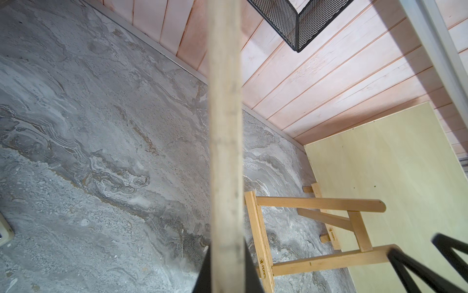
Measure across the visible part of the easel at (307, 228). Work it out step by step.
Actual size ~ 23.2 cm
Edges: (254, 243), (385, 208)
Size in pixels = sqrt((385 - 254)**2 + (243 - 208)**2) = 136 px
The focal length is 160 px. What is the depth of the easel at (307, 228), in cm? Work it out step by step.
Distance from the camera = focal length * actual size / size in pixels = 160 * 23.2 / 136 = 27.3 cm
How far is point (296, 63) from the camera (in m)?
0.40
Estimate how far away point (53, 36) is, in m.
0.31
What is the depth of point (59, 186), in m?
0.25
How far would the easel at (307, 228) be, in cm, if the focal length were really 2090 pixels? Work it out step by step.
Distance from the camera = focal length * actual size / size in pixels = 2090 * 23.2 / 136 = 356.5 cm
